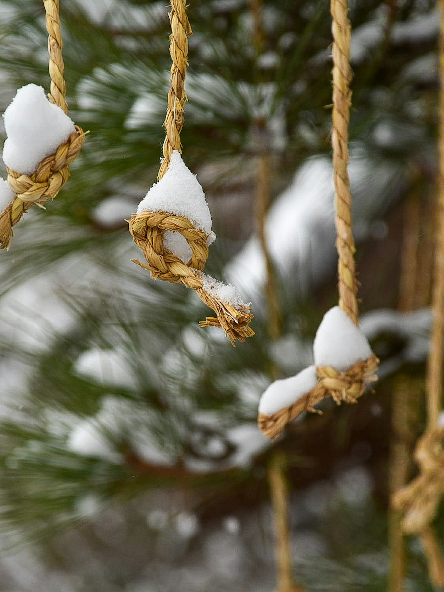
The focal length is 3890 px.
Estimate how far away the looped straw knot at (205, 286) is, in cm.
167.9
